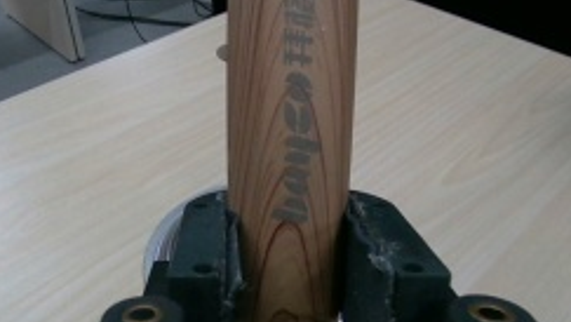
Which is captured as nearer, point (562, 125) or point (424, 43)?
point (562, 125)

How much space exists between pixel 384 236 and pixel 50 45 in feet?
6.861

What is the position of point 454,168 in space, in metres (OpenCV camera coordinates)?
(0.137, 0.006, 0.430)

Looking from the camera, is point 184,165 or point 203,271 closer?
point 203,271

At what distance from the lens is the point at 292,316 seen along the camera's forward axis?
95 millimetres

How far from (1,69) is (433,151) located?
5.849ft

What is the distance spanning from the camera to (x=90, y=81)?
1.634 ft

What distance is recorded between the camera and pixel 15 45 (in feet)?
6.244

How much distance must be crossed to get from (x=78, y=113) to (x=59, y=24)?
1.516 metres

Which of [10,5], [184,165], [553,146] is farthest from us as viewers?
[10,5]

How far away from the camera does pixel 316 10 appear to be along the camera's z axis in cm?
9.2

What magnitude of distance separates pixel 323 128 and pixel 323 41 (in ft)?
0.050

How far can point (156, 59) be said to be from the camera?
0.537 metres

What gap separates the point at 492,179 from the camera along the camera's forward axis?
1.386 feet

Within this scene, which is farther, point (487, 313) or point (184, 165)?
point (184, 165)

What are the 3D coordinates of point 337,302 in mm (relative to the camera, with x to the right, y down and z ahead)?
(10, 28, 102)

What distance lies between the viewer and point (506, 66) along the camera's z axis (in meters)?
0.563

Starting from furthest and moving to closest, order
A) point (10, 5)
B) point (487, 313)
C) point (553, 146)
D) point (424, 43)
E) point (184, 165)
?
point (10, 5) → point (424, 43) → point (553, 146) → point (184, 165) → point (487, 313)

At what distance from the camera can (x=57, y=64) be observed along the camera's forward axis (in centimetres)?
181.5

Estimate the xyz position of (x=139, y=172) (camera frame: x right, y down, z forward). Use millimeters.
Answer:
(-117, 9, 399)

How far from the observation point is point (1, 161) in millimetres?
399

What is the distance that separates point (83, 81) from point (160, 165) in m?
0.157

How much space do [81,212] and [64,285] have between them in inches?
2.57
